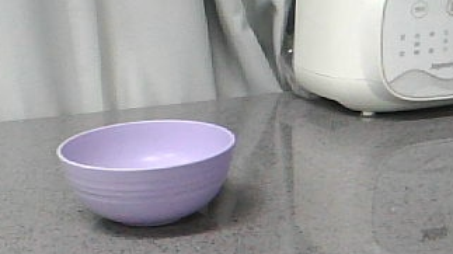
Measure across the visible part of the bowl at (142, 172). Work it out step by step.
Physical size ≈ 11.7 cm
Edges: (65, 172), (227, 172)
Apparent size = 227 - 65 = 162 px
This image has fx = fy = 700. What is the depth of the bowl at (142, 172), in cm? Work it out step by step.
Depth = focal length · physical size / apparent size = 700 · 11.7 / 162 = 50.6 cm
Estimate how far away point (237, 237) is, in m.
0.500
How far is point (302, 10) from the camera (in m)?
0.824
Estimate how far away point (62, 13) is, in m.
0.887
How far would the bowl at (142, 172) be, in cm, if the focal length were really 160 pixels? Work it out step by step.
Depth = focal length · physical size / apparent size = 160 · 11.7 / 162 = 11.6 cm
